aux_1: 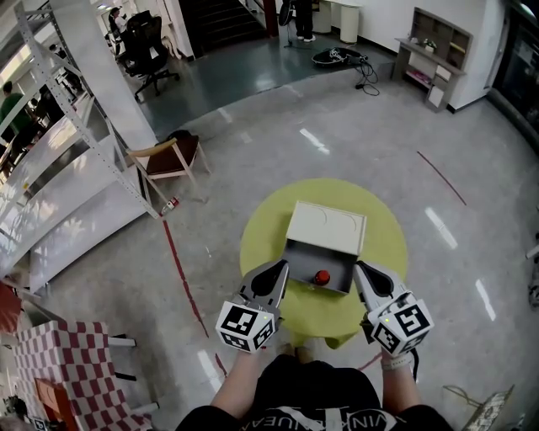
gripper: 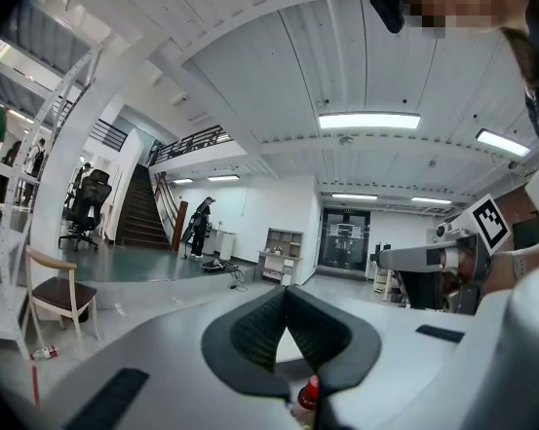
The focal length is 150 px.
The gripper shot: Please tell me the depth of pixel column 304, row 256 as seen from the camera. 3.35 metres
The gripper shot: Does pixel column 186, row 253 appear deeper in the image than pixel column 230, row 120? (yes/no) yes
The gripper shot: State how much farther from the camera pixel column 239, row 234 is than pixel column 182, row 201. 0.58 metres
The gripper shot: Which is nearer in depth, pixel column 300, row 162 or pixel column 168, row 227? pixel column 300, row 162
